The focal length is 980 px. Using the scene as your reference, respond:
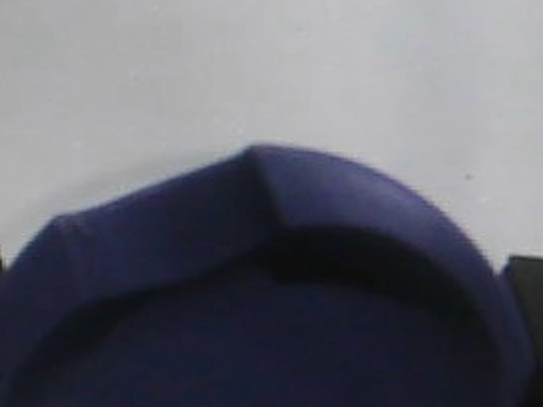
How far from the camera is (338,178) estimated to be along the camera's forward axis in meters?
0.097

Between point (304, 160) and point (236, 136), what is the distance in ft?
0.571

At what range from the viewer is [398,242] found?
0.094 m

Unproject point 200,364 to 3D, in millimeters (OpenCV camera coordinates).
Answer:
(-7, 15, 97)

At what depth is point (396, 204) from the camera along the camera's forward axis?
3.83 inches

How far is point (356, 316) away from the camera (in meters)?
0.097

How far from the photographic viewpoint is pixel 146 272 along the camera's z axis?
0.308ft

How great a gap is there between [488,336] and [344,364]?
14 mm

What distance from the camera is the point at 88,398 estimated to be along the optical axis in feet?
0.314

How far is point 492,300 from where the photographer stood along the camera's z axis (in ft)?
0.317

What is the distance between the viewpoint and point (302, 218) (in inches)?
3.61

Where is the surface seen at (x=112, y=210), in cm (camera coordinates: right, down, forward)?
(-1.6, 0.1, 9.9)

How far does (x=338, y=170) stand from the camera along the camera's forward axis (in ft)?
0.323

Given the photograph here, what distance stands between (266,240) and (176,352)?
0.014 meters

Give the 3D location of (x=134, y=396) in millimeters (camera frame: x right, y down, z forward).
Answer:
(-13, 18, 97)

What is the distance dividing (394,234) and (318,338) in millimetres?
13
